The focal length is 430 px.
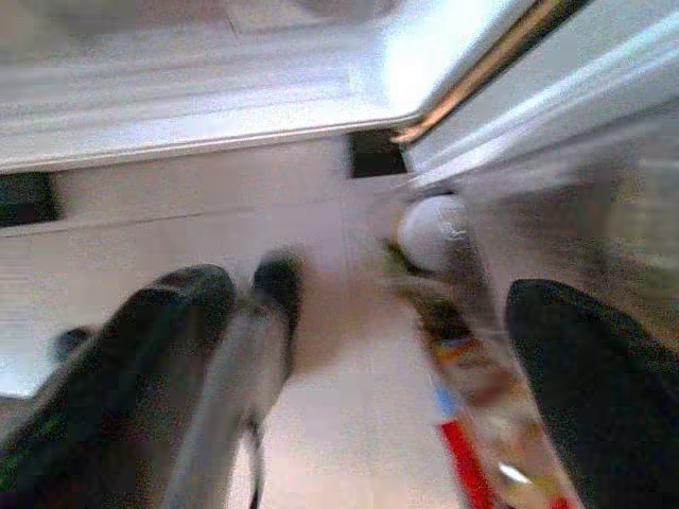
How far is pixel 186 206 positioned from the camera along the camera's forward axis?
0.637 meters

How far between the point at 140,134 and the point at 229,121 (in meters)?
0.112

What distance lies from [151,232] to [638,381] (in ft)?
2.165

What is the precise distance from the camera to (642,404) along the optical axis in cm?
6.2

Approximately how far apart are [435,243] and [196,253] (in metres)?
0.377

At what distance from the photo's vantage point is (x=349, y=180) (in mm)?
646

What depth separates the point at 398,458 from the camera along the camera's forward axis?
687 millimetres

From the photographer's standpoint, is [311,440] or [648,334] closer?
[648,334]

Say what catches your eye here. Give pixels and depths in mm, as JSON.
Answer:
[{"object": "white cap", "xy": [435, 234], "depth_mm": 430}]

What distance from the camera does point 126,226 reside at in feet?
2.082

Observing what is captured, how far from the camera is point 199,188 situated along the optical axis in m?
0.635

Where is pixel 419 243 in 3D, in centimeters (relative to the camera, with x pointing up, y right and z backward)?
(0.7, 8.4, -44.1)

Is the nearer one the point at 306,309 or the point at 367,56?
the point at 367,56

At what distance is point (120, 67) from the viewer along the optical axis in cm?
52.1

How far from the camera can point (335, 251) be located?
65.5 centimetres

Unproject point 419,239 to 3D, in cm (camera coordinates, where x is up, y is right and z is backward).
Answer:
(1.1, 8.4, -44.0)

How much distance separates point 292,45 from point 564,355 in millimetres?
535

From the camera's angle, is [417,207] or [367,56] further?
[367,56]
